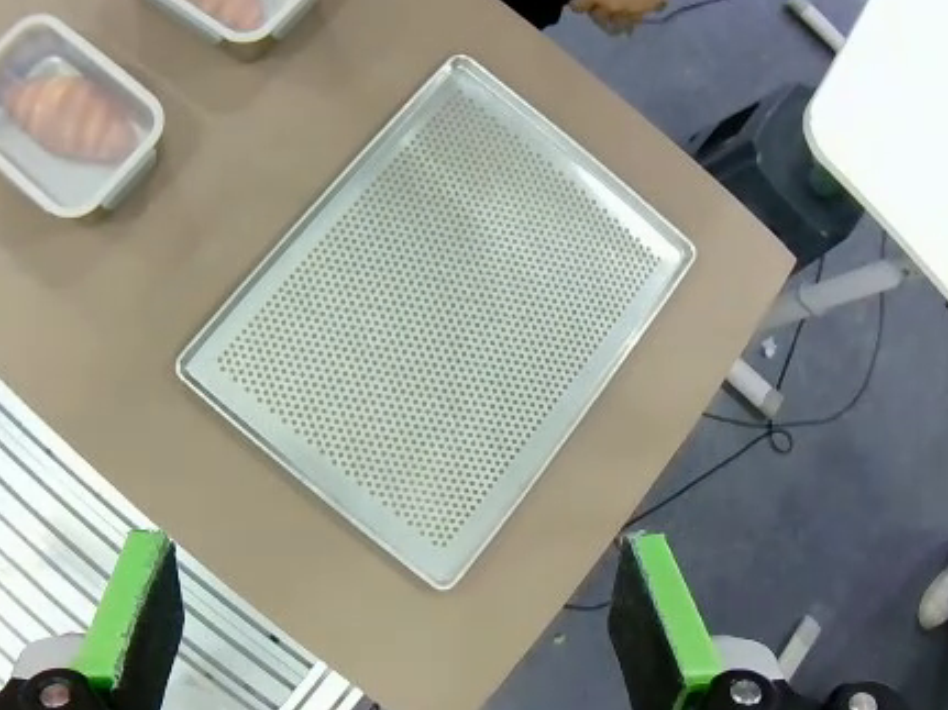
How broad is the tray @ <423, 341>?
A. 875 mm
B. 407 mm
B.
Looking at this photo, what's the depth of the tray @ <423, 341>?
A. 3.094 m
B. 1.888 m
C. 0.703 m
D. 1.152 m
C.
